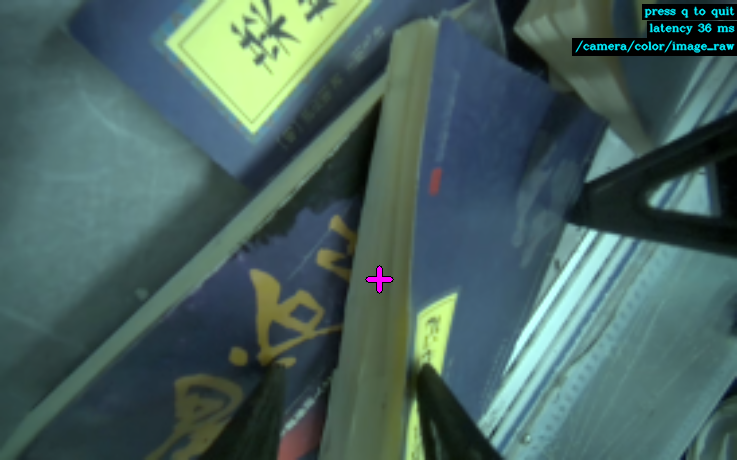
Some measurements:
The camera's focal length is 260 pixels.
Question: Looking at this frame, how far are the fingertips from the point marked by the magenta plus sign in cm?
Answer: 4.0

